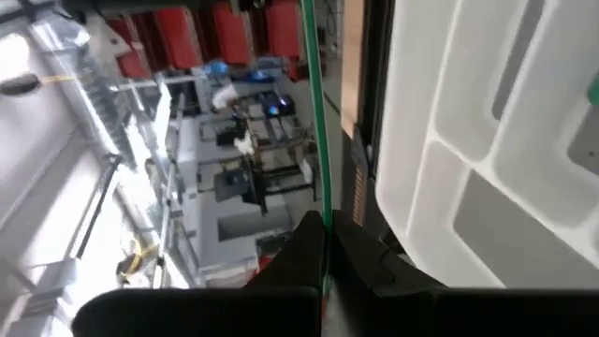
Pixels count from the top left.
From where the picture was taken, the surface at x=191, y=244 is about 491.7 cm away.
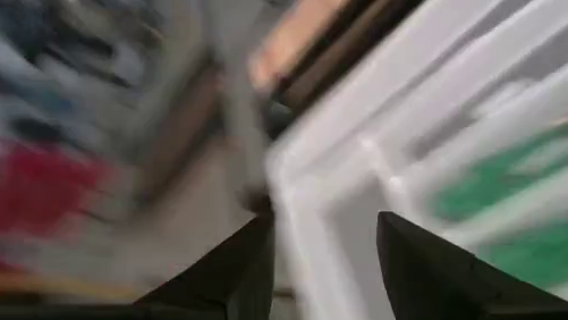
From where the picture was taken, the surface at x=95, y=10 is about 413.3 cm away.
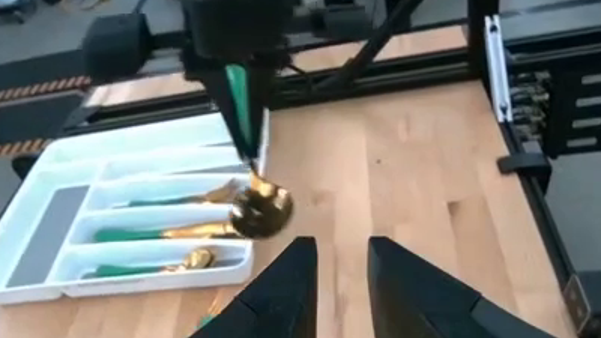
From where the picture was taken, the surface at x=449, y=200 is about 60.6 cm away.
